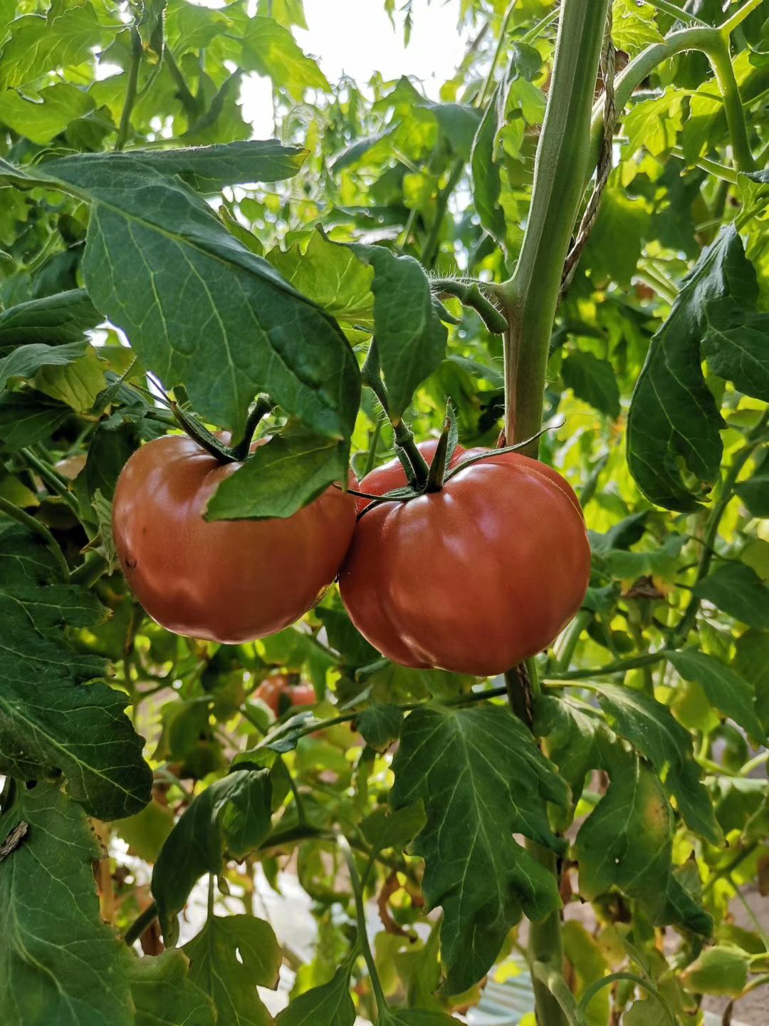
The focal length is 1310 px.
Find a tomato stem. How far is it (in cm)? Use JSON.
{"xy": [252, 426], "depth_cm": 43.6}
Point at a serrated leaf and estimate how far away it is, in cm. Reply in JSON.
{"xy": [206, 296], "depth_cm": 36.6}
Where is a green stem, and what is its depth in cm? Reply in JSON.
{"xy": [362, 928], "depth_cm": 54.9}
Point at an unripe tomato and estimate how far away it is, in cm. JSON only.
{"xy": [471, 568], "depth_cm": 45.1}
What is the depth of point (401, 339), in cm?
35.8
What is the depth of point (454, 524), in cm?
45.4
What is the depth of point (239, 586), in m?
0.434
